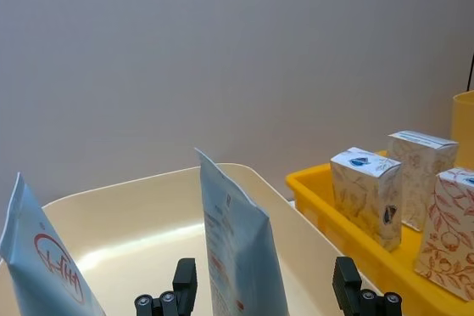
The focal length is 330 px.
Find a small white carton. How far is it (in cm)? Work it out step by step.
Location: (367, 178)
Edge pixels: (335, 198), (401, 199)
Span in the image = √((401 − 335)² + (199 − 198)²) = 66 px
Physical span ≈ 6.3 cm
Depth = focal length × physical span / span in the image = 330 × 6.3 / 66 = 31.5 cm
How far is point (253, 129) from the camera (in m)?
0.418
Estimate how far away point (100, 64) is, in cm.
33.2
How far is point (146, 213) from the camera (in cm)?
40.4
